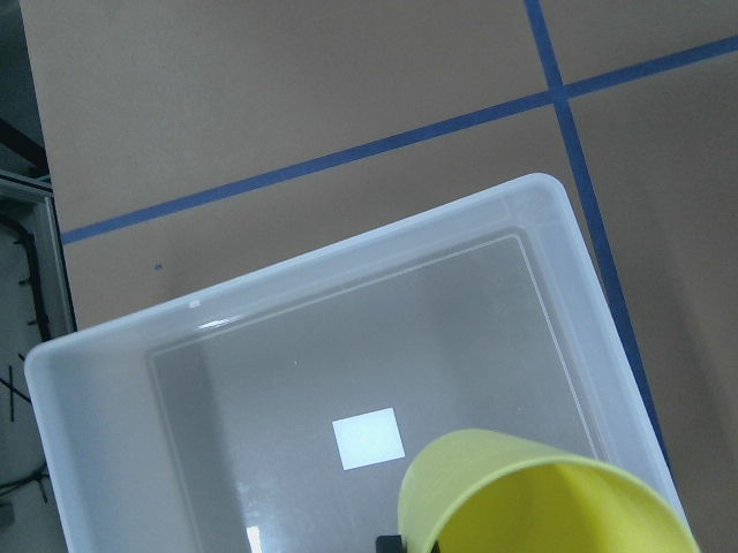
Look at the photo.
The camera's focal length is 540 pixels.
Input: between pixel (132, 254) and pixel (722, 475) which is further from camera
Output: pixel (132, 254)
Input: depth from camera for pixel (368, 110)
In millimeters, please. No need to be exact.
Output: approx. 392 mm
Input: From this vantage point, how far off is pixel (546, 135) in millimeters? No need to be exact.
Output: approx. 368 mm
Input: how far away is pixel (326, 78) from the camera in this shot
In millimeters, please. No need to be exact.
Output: approx. 399 mm
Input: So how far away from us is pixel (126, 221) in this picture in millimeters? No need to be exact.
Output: approx. 422 mm
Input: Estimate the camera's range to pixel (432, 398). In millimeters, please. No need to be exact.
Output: approx. 371 mm
